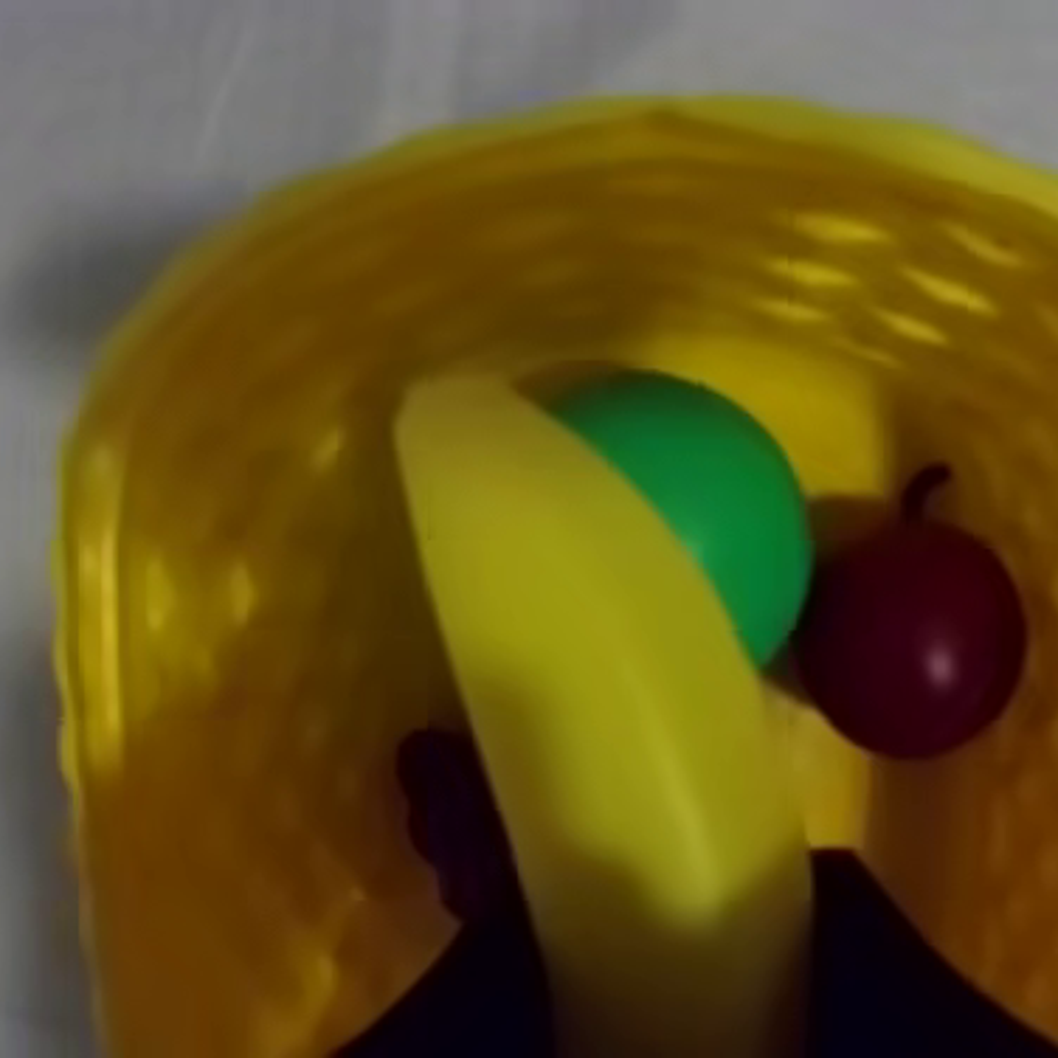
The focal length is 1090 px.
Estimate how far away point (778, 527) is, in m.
0.20
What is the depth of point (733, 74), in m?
0.26
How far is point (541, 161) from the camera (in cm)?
15.8
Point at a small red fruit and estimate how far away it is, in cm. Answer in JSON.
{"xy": [913, 634], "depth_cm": 21.3}
